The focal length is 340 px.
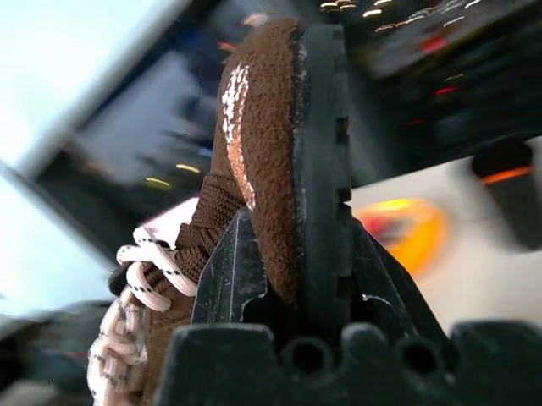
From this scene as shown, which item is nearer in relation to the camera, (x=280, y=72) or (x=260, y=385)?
(x=260, y=385)

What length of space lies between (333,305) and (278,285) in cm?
1.1

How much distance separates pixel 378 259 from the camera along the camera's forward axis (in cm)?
7.7

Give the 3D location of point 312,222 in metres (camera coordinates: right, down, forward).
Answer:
(0.009, 0.004, 0.066)

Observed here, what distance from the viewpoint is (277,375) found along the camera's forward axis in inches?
2.01

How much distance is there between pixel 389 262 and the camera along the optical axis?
0.077 meters

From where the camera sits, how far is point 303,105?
0.070m

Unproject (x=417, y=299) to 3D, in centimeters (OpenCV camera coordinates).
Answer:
(3.1, 2.0, 6.8)

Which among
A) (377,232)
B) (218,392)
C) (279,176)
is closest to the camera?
(218,392)

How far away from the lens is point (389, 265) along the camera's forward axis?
77 mm

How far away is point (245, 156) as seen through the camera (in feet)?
0.237

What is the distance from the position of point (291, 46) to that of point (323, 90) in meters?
0.012

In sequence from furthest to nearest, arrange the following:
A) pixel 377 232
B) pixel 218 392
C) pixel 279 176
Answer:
pixel 377 232 > pixel 279 176 > pixel 218 392

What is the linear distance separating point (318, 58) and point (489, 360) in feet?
0.212

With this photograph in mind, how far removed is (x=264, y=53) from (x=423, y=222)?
51.9 cm

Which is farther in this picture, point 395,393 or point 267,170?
point 267,170

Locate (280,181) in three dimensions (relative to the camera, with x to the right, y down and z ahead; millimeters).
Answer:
(3, -4, 68)

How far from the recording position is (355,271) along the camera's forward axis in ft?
0.233

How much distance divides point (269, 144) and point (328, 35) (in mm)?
28

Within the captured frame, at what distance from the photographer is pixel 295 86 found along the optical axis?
2.74 inches

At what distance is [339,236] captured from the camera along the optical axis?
0.217 feet

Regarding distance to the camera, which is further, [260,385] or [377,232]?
[377,232]
